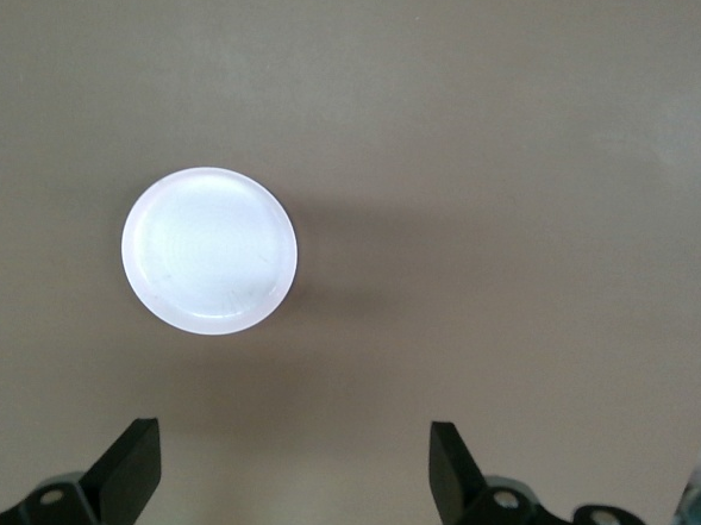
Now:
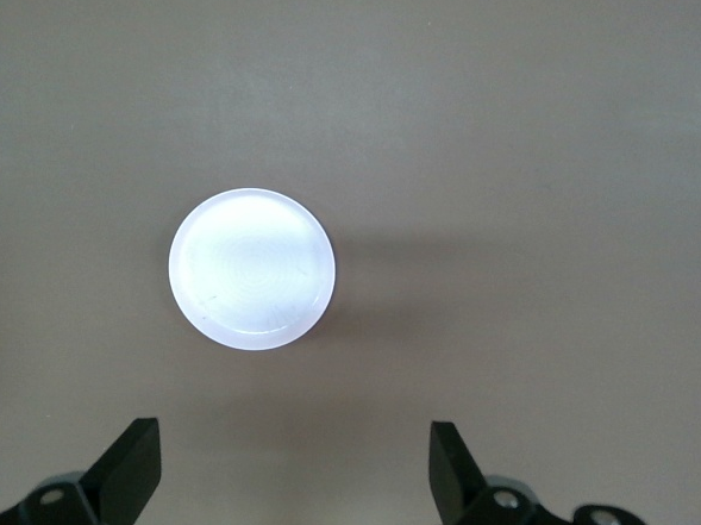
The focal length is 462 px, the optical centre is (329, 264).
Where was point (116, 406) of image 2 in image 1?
[54, 381]
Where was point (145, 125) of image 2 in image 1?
[106, 87]
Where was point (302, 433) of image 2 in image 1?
[249, 419]
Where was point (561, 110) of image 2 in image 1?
[533, 123]
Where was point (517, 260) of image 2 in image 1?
[475, 265]
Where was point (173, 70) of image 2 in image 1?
[141, 31]
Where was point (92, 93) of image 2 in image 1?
[47, 43]
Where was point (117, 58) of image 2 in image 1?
[78, 9]
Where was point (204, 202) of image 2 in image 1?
[165, 178]
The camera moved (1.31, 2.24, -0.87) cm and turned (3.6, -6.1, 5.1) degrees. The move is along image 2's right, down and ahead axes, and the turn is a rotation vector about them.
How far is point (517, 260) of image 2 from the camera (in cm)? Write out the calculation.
Same point in image 1: (475, 265)
Lens distortion: small
Corrected for the turn = (475, 265) rotated by (-3.6, 6.1, -5.1) degrees = (532, 279)
Shift in y = 279 - 260 = 19 px
Pixels from centre = 279 - 264 = 15 px
Depth = (focal length · move down - pixels from centre · move ahead) / shift = (462 · 2.24 - 15 · (-0.87)) / 19 = (1034.88 - (-13.05)) / 19 = 1047.93 / 19 = 55.2 cm
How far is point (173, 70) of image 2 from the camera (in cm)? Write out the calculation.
Same point in image 1: (141, 31)
Lens distortion: small
Corrected for the turn = (141, 31) rotated by (-3.6, 6.1, -5.1) degrees = (183, 88)
Shift in y = 88 - 70 = 18 px
Pixels from centre = 88 - 264 = -176 px
Depth = (focal length · move down - pixels from centre · move ahead) / shift = (462 · 2.24 - (-176) · (-0.87)) / 18 = (1034.88 - 153.12) / 18 = 881.76 / 18 = 49.0 cm
